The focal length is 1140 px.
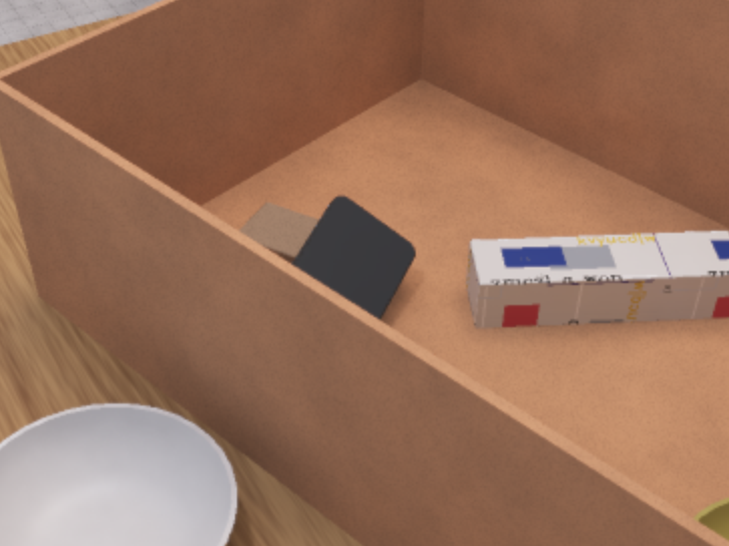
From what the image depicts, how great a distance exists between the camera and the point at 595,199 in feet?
2.871

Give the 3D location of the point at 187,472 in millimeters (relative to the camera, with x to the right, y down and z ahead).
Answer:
(-101, 114, 648)

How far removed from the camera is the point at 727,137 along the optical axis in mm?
814

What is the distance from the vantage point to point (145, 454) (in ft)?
2.164

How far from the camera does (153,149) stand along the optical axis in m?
0.801

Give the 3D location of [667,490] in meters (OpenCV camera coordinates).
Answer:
(0.177, 0.127, 0.660)

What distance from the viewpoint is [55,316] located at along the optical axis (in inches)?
30.50

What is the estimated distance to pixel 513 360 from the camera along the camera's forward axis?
2.433ft

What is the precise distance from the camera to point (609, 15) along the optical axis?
2.743 ft

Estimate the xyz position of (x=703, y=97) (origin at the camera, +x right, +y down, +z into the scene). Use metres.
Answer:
(0.239, -0.123, 0.812)

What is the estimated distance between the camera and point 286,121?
89.5 cm

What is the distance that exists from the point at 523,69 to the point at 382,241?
0.762ft

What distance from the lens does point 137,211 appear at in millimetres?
625
